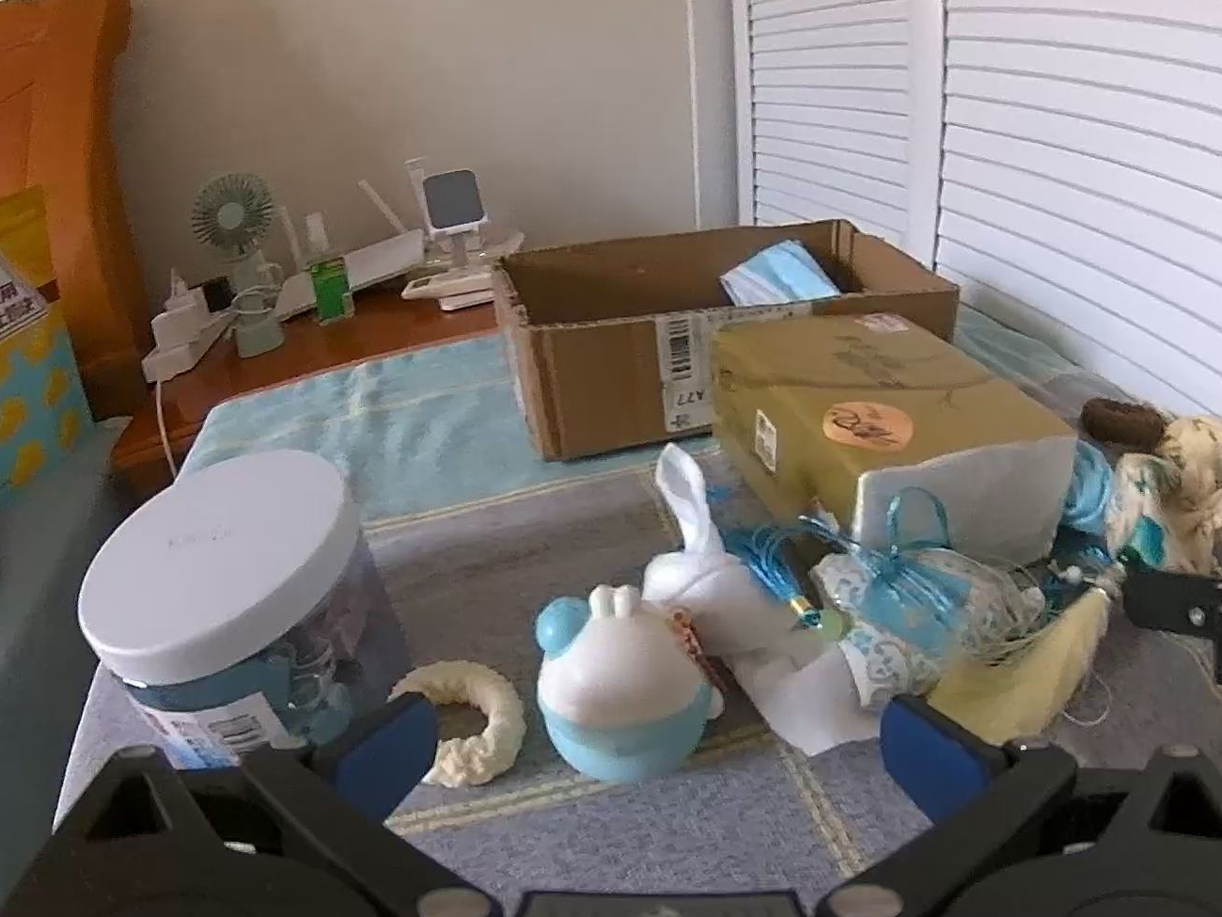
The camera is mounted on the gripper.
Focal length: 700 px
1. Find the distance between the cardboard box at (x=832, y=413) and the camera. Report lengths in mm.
Roughly 221 mm from the viewpoint.
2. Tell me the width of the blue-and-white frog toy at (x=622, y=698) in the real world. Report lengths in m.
It measures about 0.041 m.
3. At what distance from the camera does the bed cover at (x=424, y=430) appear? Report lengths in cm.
I'd say 36.3 cm.
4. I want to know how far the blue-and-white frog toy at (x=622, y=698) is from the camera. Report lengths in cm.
That's 16.5 cm.
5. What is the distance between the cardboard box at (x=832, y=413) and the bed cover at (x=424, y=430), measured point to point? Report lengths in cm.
Around 23.3 cm, point to point.
